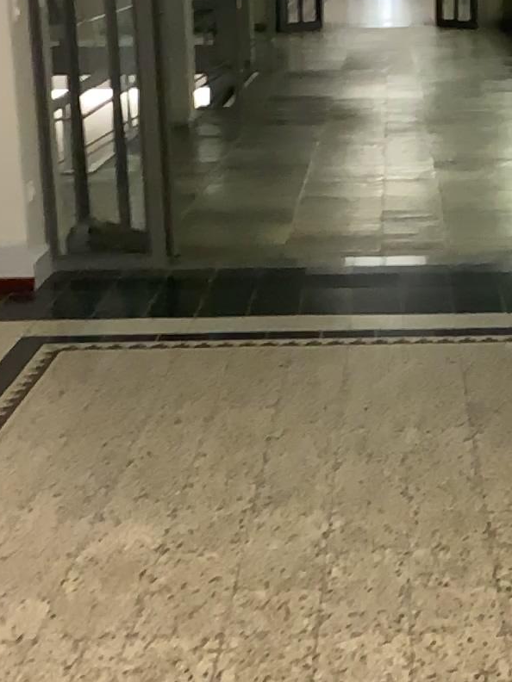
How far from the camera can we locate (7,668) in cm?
289

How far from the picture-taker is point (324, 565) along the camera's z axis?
10.7 ft

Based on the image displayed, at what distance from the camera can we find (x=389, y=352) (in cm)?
470

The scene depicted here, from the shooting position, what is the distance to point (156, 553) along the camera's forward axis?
337 cm

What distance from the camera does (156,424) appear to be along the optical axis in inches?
164

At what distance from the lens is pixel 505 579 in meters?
3.16
